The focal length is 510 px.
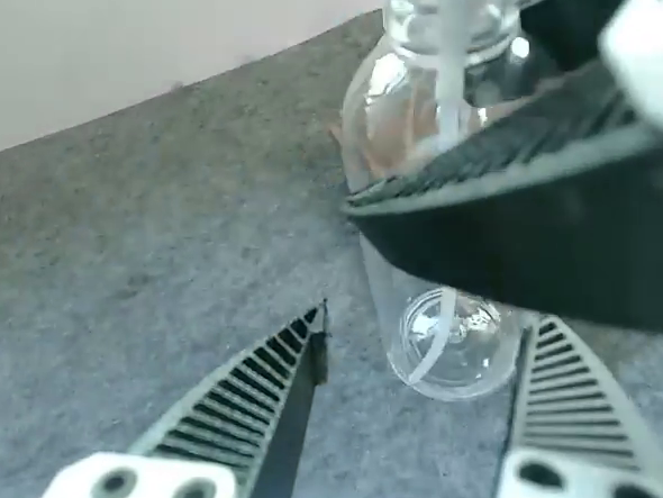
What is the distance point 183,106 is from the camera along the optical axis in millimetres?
432

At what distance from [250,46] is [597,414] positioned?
0.418m

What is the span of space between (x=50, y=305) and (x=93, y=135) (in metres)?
0.172

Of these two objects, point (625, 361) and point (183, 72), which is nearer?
point (625, 361)

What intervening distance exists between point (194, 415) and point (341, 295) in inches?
7.47

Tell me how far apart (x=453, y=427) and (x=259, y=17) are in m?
0.350

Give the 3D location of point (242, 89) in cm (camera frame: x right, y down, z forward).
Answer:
(-7.5, -13.5, 42.8)

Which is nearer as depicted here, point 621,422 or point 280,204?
point 621,422

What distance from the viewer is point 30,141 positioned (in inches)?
17.76

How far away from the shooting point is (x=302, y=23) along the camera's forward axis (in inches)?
16.86

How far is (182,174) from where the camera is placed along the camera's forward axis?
37.6 centimetres

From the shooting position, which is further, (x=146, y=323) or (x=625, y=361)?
(x=146, y=323)

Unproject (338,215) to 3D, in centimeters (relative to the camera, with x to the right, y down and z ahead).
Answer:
(0.5, -2.1, 31.6)

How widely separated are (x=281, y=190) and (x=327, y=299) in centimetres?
9.7

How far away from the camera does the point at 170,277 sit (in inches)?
12.44

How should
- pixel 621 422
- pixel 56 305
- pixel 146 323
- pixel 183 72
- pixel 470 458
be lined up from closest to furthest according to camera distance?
pixel 621 422, pixel 470 458, pixel 146 323, pixel 56 305, pixel 183 72

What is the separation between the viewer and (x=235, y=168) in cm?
36.7

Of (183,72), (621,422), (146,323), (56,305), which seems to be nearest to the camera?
(621,422)

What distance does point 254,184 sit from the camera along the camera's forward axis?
1.154ft

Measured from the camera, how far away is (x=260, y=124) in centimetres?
39.3

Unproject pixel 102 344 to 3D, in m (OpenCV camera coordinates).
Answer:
(-0.131, 0.055, 0.296)

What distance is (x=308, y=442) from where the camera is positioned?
0.773ft
